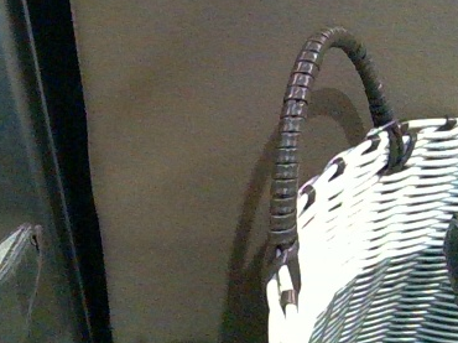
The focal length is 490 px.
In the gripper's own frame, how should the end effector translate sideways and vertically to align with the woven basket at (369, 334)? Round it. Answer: Go 14cm right and 29cm down.
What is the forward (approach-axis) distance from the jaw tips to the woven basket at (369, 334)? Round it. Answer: Something like 19cm.
